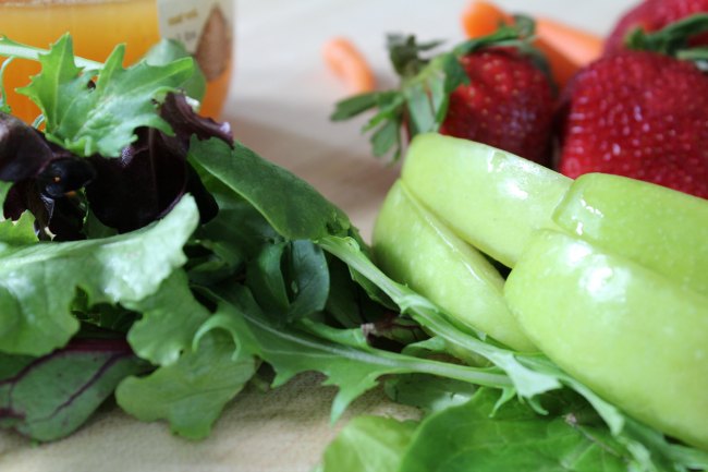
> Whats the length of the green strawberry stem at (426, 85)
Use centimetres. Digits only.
5.7
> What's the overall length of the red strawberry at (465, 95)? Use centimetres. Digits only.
5.4
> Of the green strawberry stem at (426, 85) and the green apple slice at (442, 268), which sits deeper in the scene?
green strawberry stem
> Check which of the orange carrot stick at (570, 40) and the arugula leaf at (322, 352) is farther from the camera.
orange carrot stick
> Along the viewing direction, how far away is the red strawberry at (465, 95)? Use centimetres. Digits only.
34.5
